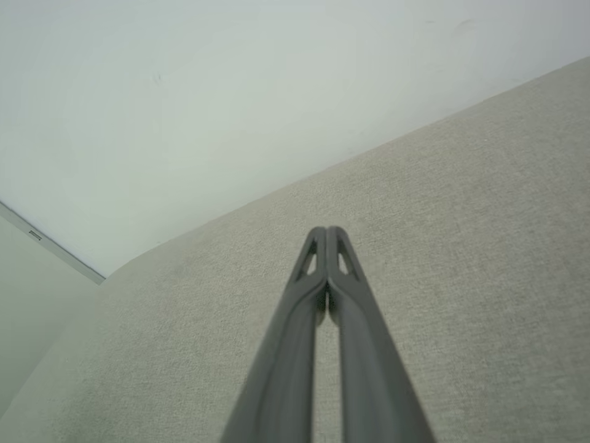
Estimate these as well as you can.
The depth of the spot at pixel [214, 76] is 603 mm.
The spot at pixel [163, 107] has a depth from the camera of 666 mm.
Of the spot at pixel [323, 186] and the spot at pixel [13, 75], the one nearer the lens is the spot at pixel [323, 186].
